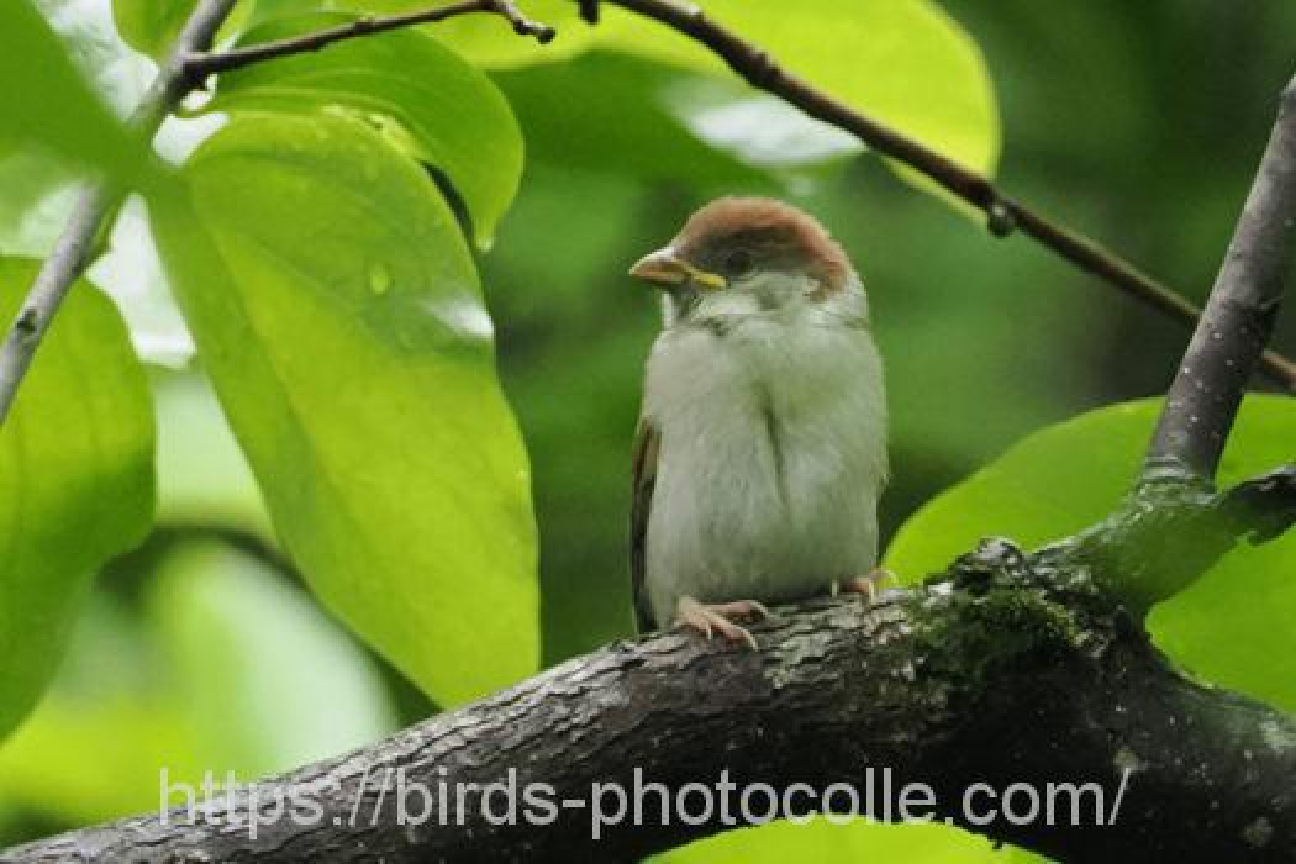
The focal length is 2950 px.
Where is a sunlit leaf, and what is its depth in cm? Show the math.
Position in the image: (361, 388)
Edges: (248, 117), (490, 689)
Apparent size = sqrt((490 - 248)^2 + (689 - 117)^2) = 621 px
Actual size: about 11.3 cm
Depth = focal length * actual size / apparent size = 2950 * 11.3 / 621 = 53.7 cm
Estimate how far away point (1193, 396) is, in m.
0.552
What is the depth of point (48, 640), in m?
0.539
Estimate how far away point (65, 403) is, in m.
0.534
